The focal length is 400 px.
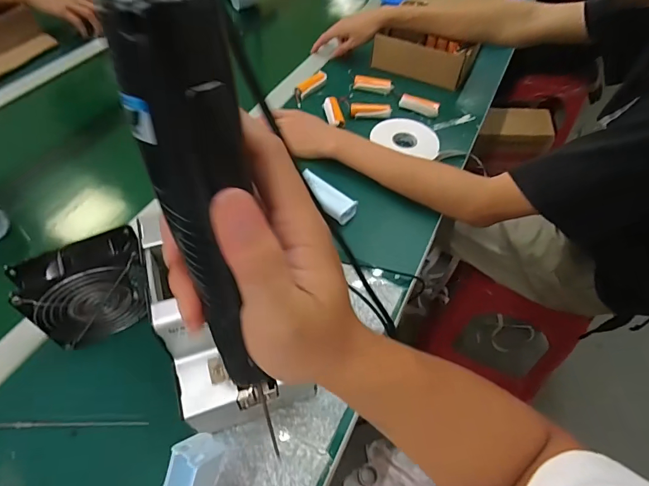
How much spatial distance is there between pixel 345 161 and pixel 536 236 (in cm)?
38.5

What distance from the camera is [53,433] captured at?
0.40 metres

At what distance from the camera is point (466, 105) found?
77.7cm

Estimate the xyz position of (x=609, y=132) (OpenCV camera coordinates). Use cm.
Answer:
(51.7, -20.0, 72.7)

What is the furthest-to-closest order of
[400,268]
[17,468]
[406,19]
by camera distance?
[406,19], [400,268], [17,468]

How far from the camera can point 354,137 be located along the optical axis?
0.65m

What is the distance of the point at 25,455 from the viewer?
1.256 ft

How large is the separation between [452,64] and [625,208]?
42.5 centimetres

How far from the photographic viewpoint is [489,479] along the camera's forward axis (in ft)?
0.89

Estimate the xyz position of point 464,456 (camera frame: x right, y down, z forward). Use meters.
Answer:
(0.095, 0.146, 0.272)

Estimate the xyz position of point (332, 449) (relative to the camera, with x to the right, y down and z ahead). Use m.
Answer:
(0.008, 0.207, 0.401)

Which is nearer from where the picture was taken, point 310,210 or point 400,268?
point 310,210

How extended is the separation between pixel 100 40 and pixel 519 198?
943 mm

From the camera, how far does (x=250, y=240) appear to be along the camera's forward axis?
0.489 ft

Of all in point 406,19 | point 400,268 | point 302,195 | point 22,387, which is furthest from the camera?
point 406,19

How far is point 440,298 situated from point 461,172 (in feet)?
2.26

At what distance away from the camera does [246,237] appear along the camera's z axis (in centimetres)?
14.8

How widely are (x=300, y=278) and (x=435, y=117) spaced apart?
667 millimetres

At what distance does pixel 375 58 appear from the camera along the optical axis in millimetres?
835

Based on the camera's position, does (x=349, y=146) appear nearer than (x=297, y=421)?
No

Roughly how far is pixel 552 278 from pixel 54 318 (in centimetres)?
77.8

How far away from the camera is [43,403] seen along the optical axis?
41.1cm

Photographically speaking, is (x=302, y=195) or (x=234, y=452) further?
(x=234, y=452)
